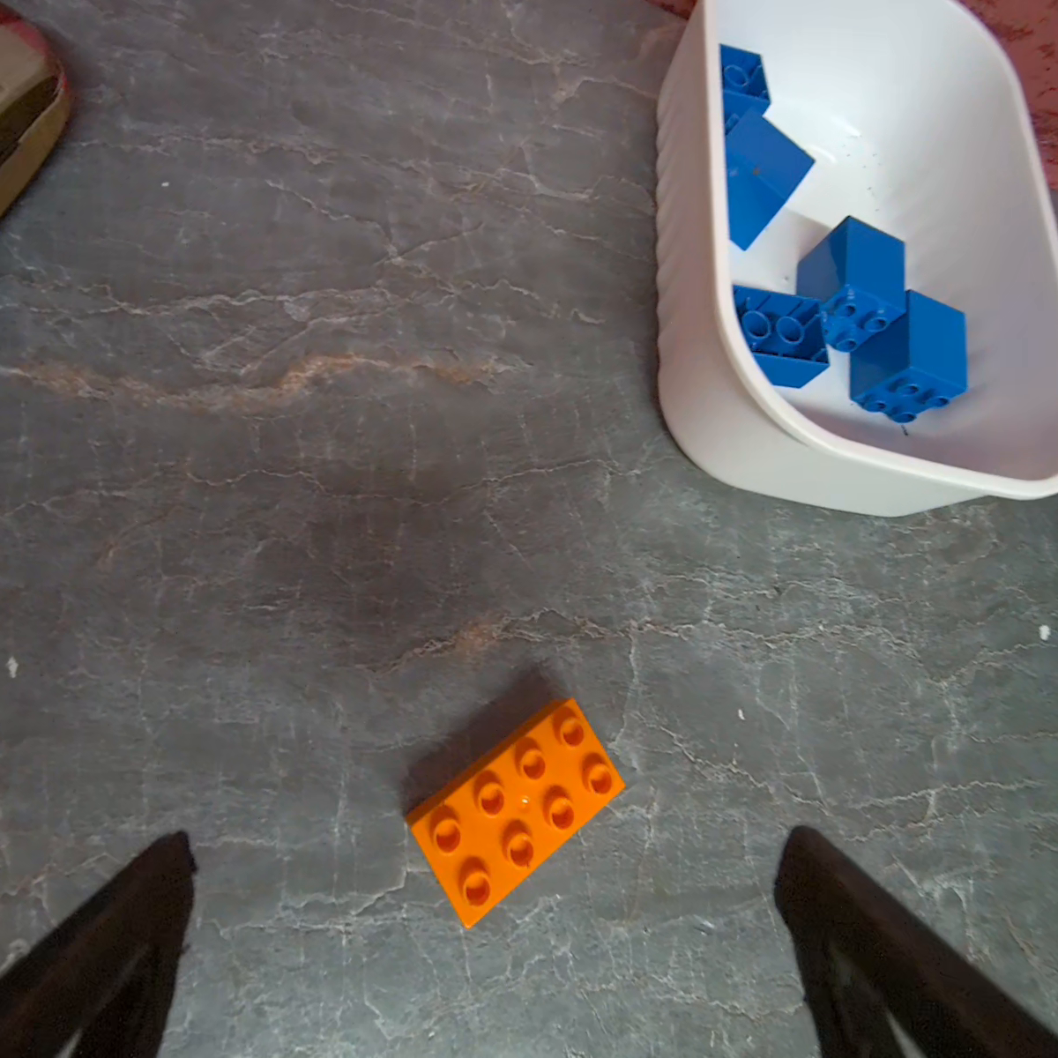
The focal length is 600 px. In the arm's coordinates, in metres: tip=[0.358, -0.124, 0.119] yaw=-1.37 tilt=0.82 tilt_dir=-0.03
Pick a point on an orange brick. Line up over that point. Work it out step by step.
Orange brick: pixel (517, 812)
Spot straight below the gripper: (401, 804)
Offset right in the picture: about 0.033 m
Offset up in the picture: about -0.002 m
Picture right, in the arm's axes = (cos(yaw), sin(yaw)) = (cos(-1.37), sin(-1.37)) = (0.199, -0.980)
Picture up, in the arm's axes = (-sin(yaw), cos(yaw)) = (0.980, 0.199)
Move = offset right * picture right + offset up * picture up = 0.033 * (0.199, -0.980) + (-0.002) * (0.980, 0.199) = (0.005, -0.033) m
Goal = tip + move = (0.358, -0.124) + (0.005, -0.033) = (0.363, -0.157) m
Length of the move = sqrt(0.005^2 + (-0.033)^2) = 0.033 m
Already lined up (within 0.02 m)? 0.033 >= 0.02, so no
